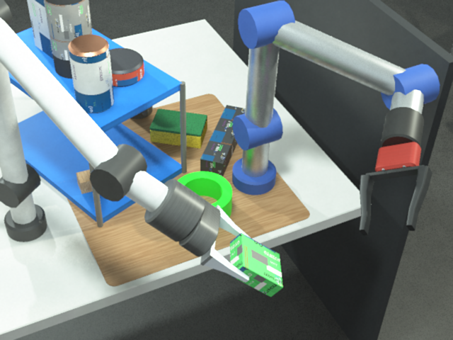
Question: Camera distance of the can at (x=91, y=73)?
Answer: 1.16 m.

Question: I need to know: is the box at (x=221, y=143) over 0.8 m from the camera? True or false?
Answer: True.

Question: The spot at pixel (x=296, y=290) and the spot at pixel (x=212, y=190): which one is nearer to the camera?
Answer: The spot at pixel (x=212, y=190).

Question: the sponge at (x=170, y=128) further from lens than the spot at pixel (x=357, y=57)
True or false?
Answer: True.

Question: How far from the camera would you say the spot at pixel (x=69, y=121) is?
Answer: 0.97 m.

